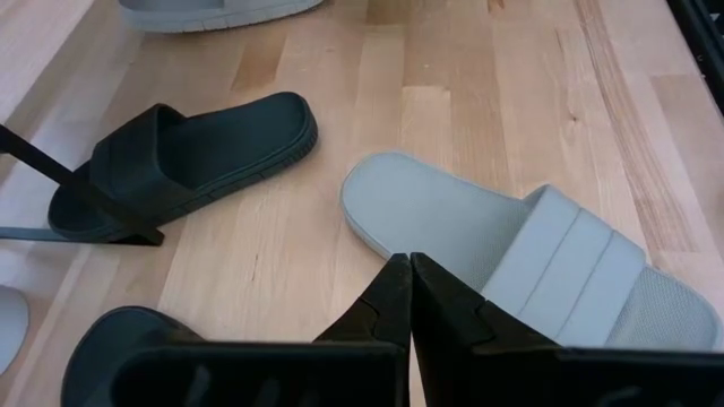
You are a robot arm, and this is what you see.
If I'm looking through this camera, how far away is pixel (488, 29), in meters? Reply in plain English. The camera sees pixel (488, 29) at a depth of 0.408 meters.
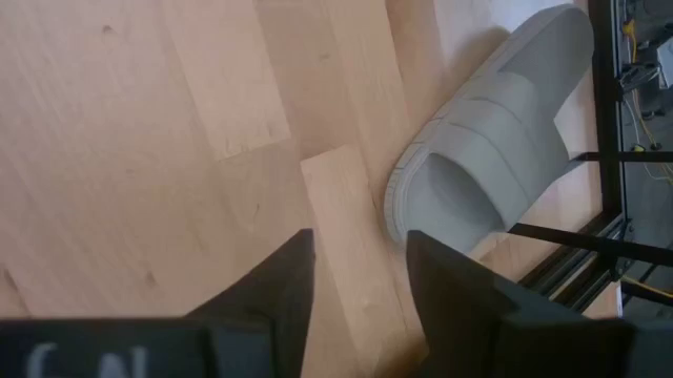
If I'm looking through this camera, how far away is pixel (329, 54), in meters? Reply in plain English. The camera sees pixel (329, 54) at a depth of 0.209 meters.
